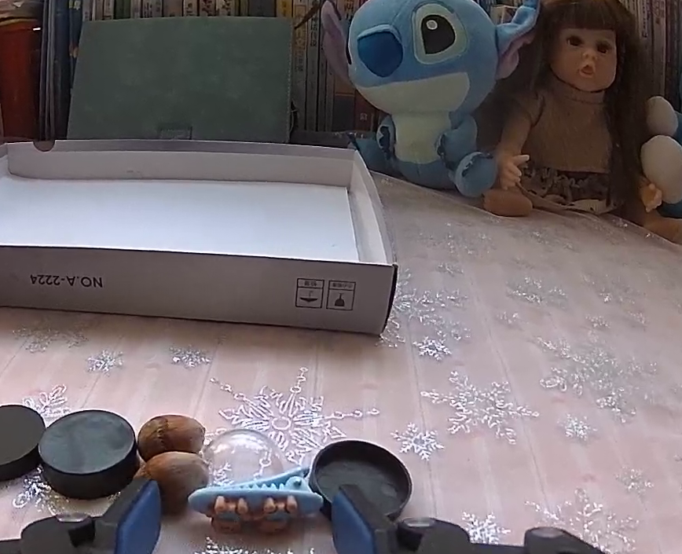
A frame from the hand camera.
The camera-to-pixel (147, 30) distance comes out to 53.0 cm.
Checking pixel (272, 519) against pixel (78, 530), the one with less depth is pixel (78, 530).
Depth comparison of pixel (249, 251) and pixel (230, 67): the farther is pixel (230, 67).
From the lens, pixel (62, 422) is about 17.9 cm away.
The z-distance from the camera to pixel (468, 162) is 46.8 cm.
